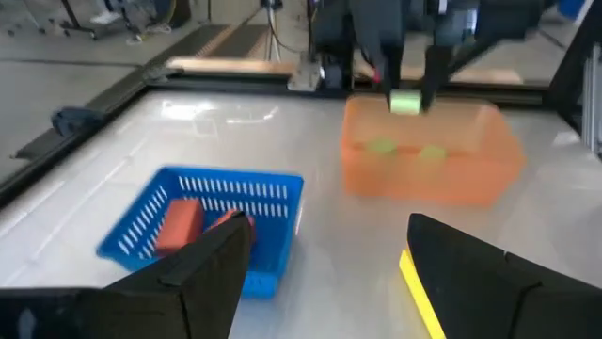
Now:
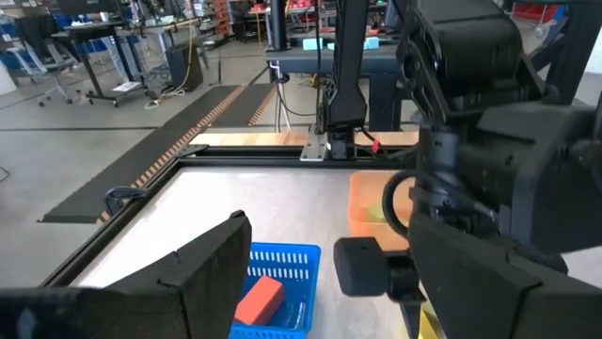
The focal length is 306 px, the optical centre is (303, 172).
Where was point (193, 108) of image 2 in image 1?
[179, 47]
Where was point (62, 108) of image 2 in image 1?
[34, 39]
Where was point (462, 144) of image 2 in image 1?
moved
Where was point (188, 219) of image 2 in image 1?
[152, 147]
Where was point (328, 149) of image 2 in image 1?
[322, 77]
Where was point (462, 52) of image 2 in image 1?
moved
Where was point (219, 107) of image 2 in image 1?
[208, 47]
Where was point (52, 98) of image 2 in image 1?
[22, 26]
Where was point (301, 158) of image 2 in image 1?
[289, 87]
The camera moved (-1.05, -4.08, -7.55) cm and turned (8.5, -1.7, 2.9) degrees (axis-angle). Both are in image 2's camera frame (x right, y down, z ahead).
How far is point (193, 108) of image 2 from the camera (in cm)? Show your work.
Same point in image 1: (179, 47)
Lens distortion: small
Without the rotation = (179, 47) rotated by (-8.5, 1.7, -2.9) degrees = (190, 104)
Shift in y = 104 - 108 = -4 px, too small to triangulate
Depth by eye ≈ 362.3 cm
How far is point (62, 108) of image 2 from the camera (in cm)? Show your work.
Same point in image 1: (34, 39)
Lens distortion: small
Without the rotation = (34, 39) rotated by (-8.5, 1.7, -2.9) degrees = (57, 105)
Shift in x = 57 - 62 = -5 px, too small to triangulate
Depth by eye ≈ 402.5 cm
